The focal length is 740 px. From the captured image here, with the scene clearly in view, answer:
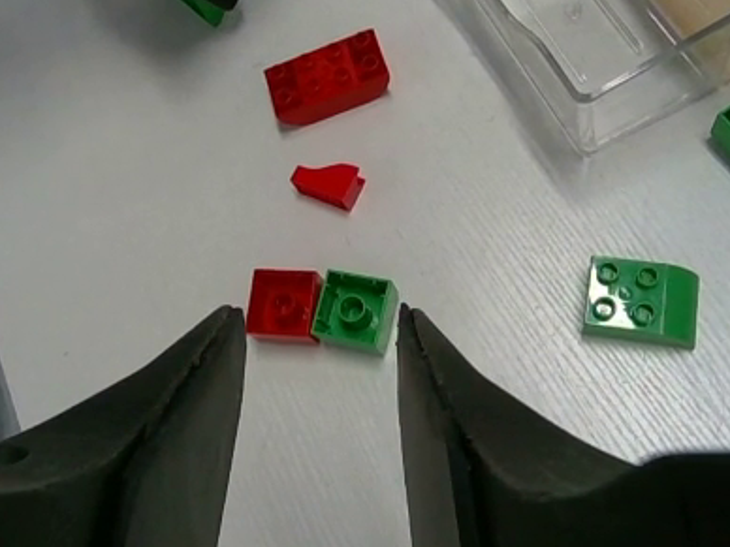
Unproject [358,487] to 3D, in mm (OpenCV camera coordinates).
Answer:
(-3, 96, 336)

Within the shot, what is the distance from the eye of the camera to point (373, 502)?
333mm

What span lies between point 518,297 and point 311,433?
0.116 meters

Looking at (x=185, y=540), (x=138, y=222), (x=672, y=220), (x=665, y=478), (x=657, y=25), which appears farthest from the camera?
(x=138, y=222)

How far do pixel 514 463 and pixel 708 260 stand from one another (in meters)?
0.294

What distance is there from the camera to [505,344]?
0.342m

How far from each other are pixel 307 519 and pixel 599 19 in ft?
0.948

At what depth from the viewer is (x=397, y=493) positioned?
0.332 meters

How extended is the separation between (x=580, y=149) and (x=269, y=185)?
161mm

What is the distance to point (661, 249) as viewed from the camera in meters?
0.339

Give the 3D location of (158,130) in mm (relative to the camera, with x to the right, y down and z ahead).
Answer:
(-119, -83, 421)

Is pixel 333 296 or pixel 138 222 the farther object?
pixel 138 222

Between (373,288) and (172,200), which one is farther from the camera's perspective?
(172,200)

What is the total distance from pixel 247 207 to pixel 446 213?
107 millimetres

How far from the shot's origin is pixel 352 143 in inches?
15.40

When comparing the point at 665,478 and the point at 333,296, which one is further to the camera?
the point at 333,296

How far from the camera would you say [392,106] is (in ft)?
1.288

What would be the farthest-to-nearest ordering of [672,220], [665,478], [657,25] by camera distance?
1. [657,25]
2. [672,220]
3. [665,478]

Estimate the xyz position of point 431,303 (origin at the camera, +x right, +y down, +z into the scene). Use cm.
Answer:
(3.2, 1.4, 35.5)

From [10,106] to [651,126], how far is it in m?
0.376

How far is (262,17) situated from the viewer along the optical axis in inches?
16.93

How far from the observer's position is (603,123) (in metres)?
0.335

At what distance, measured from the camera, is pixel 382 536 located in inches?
12.91
